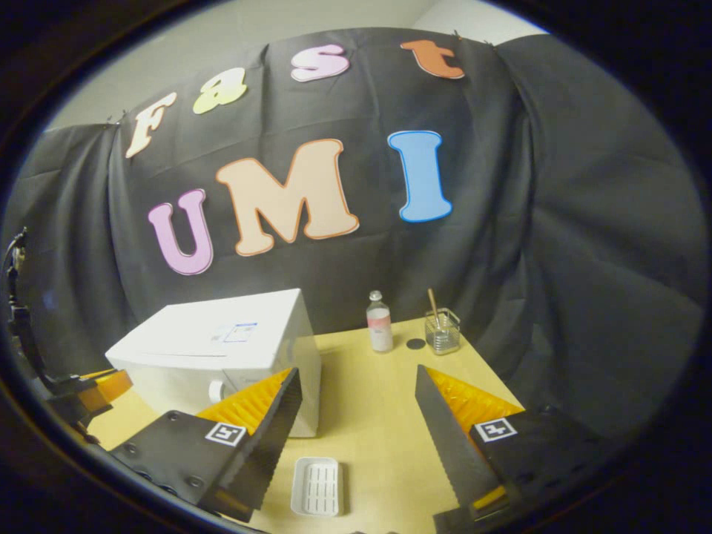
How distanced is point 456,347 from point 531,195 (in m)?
0.596

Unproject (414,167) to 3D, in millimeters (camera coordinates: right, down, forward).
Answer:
(155, -301, 574)

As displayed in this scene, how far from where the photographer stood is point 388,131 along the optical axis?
1.762 ft

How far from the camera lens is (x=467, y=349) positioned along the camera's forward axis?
532 mm

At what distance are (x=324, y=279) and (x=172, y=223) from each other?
0.552 m

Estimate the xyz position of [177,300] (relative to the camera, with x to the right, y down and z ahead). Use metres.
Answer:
(-0.638, 0.131, 0.668)

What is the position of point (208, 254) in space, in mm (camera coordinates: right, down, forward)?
(-450, -49, 629)

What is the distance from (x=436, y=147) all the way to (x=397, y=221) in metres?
0.271

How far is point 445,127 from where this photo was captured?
53.6 cm

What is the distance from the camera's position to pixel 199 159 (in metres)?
0.531

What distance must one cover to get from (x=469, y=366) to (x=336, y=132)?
740 millimetres

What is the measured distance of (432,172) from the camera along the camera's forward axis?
1.903 ft

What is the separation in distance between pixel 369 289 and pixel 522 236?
1.817 ft

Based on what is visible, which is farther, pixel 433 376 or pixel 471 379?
pixel 471 379

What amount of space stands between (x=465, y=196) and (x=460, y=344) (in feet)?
1.534

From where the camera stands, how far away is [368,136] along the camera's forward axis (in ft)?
1.767

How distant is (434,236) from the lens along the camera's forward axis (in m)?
0.646

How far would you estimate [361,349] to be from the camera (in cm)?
62.3

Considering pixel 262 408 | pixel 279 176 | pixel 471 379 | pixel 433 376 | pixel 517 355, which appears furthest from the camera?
pixel 517 355

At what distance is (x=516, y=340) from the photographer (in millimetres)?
728

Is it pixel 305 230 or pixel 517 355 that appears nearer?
pixel 305 230

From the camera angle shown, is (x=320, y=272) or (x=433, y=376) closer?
(x=433, y=376)

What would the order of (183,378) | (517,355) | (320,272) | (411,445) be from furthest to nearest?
(517,355) → (320,272) → (411,445) → (183,378)
